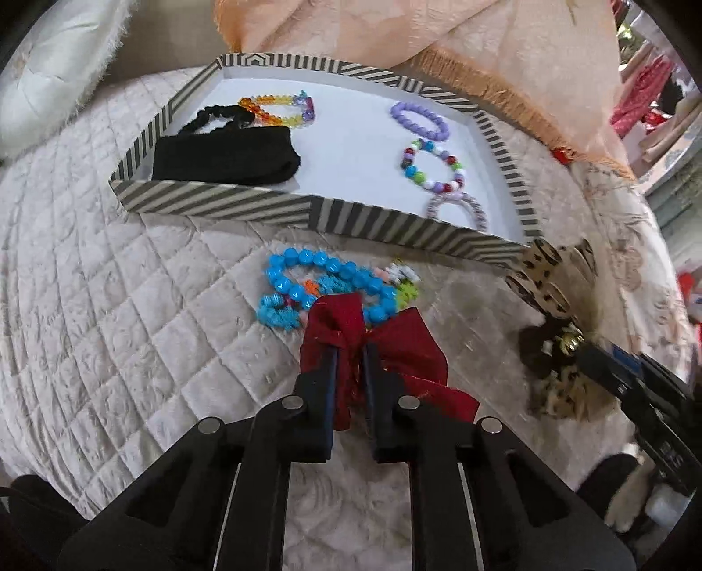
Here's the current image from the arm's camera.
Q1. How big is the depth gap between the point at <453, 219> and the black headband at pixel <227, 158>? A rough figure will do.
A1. approx. 53 mm

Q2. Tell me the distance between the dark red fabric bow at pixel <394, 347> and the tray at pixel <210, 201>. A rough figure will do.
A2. approx. 134 mm

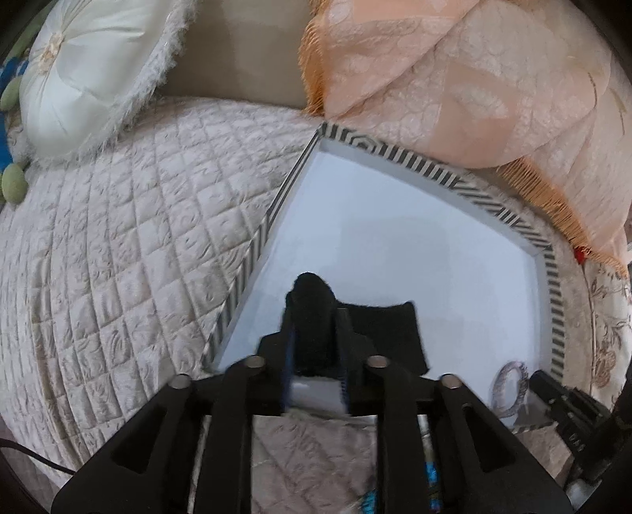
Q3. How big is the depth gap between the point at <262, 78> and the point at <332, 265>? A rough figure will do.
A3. approx. 95 mm

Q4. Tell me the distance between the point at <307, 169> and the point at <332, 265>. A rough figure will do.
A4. approx. 96 mm

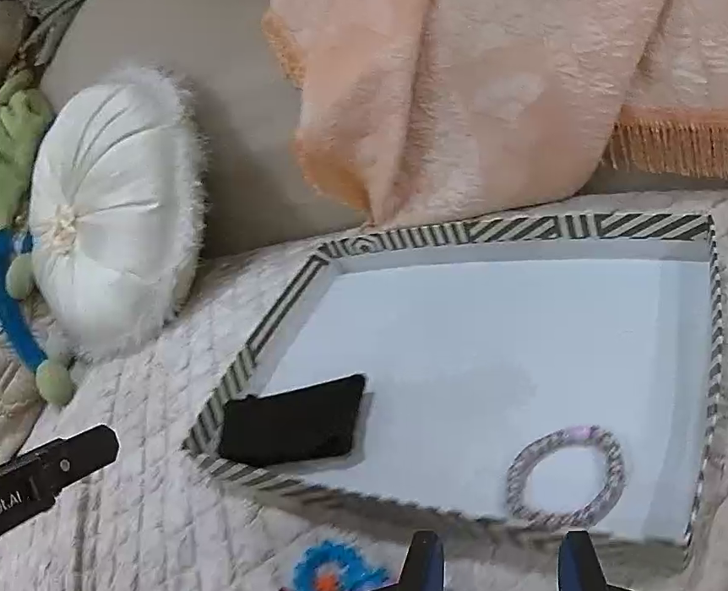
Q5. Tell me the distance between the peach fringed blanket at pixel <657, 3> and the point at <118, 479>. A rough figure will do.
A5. approx. 591 mm

